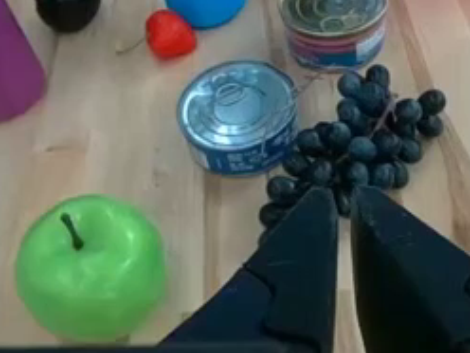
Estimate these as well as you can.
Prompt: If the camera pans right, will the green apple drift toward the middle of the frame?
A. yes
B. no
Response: B

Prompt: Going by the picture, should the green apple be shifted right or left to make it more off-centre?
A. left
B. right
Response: A

